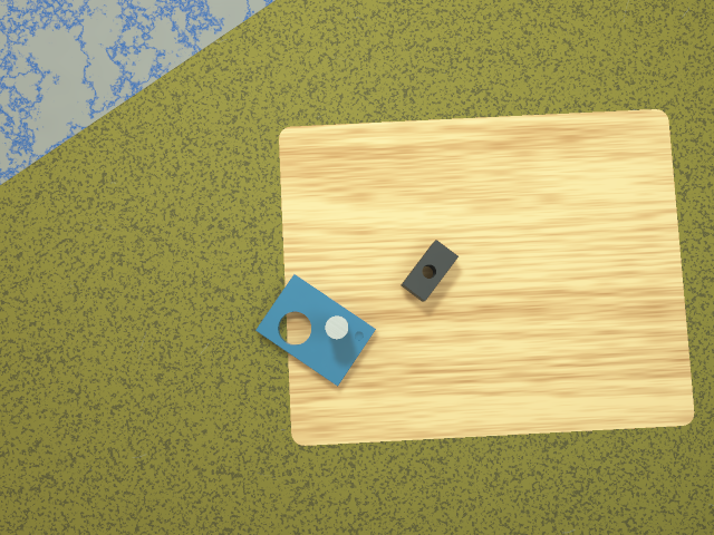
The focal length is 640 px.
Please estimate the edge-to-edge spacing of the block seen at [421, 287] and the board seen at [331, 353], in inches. 2.3 inches
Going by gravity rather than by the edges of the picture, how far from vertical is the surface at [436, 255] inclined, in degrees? 90°
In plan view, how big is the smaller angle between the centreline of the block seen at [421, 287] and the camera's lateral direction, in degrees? 53°
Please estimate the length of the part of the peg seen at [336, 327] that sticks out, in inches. 2.0 inches
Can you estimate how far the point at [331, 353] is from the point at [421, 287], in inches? 5.1 inches
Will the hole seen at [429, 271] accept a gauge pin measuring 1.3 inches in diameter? No
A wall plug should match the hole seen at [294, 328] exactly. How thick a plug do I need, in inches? 1.5 inches
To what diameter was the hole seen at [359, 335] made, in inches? 0.4 inches
